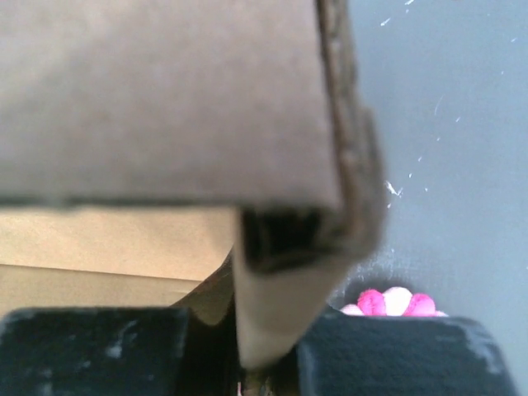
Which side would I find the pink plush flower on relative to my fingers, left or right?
I'm going with right.
